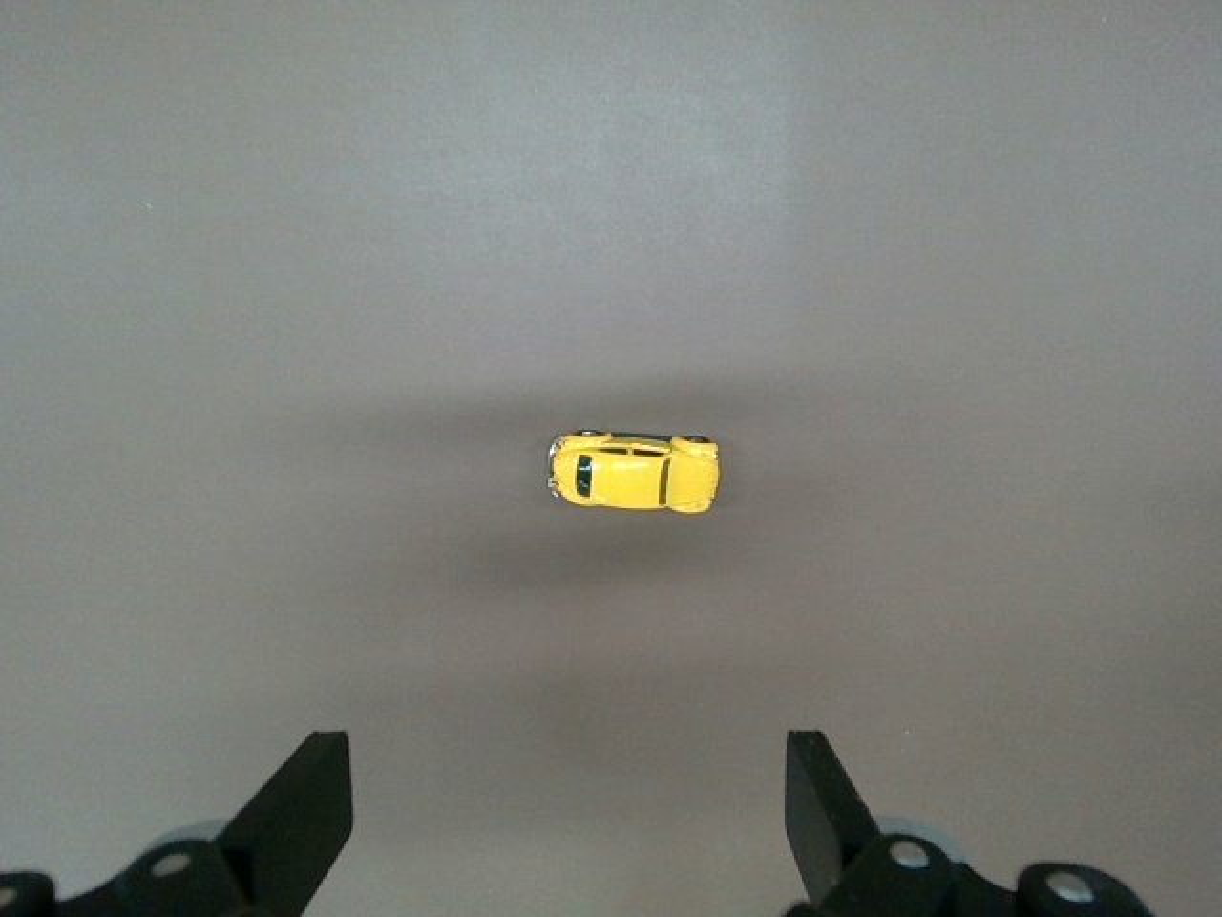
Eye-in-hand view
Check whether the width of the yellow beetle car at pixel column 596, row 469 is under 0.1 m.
yes
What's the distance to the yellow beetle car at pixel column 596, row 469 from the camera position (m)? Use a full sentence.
The camera sees the yellow beetle car at pixel column 596, row 469 at a depth of 0.454 m.
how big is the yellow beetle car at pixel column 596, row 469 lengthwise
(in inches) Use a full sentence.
From one end to the other, the yellow beetle car at pixel column 596, row 469 is roughly 4.2 in.
